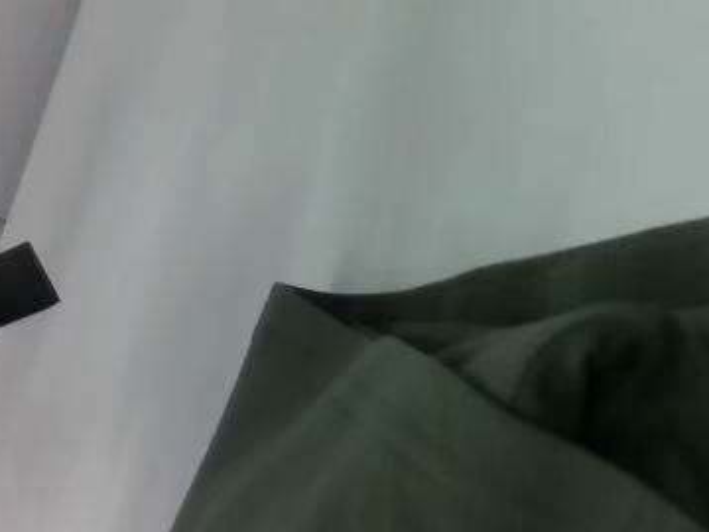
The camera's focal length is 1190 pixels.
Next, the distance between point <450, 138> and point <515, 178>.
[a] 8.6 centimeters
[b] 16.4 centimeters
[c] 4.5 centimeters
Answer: [c] 4.5 centimeters
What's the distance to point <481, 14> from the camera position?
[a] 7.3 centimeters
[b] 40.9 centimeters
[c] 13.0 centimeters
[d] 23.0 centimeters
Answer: [b] 40.9 centimeters
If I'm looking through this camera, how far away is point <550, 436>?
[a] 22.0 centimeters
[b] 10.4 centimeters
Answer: [a] 22.0 centimeters
